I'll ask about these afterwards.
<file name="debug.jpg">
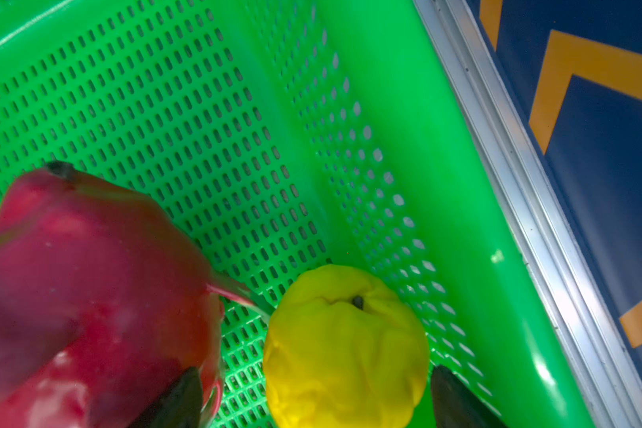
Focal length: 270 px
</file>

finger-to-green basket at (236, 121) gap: 13.7 cm
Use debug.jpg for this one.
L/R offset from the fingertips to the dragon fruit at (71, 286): left by 6.7 cm
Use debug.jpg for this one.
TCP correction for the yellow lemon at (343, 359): right by 0.9 cm / up by 1.1 cm
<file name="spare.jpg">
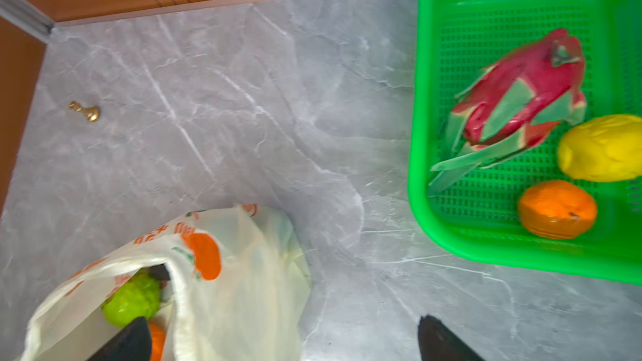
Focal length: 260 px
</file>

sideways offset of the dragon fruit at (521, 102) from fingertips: right by 23.1 cm
